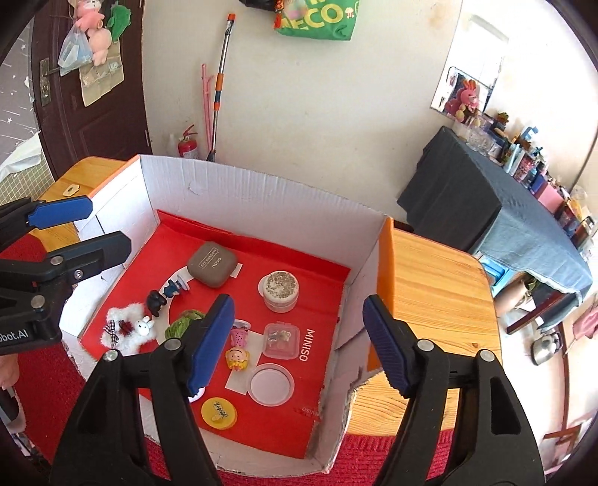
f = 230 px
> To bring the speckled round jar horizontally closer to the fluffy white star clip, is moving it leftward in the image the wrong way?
no
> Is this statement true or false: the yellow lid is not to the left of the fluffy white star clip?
true
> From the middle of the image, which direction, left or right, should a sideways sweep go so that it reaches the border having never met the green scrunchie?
right
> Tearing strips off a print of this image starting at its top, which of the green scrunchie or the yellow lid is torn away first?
the green scrunchie
